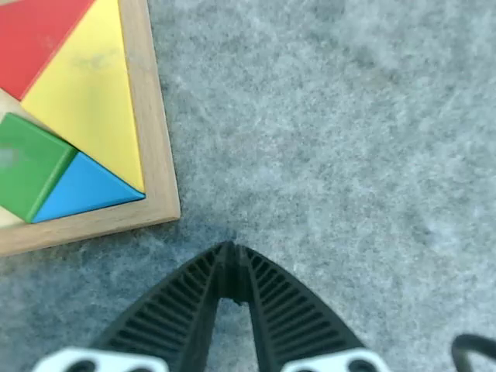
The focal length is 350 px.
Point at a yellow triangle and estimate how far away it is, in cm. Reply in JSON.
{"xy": [80, 96], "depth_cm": 14.2}
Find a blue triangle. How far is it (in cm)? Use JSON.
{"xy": [87, 187], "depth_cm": 13.6}
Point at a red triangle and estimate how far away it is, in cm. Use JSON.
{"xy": [35, 26], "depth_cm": 15.0}
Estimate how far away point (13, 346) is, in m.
0.142
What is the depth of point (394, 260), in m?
0.126
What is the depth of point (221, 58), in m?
0.146
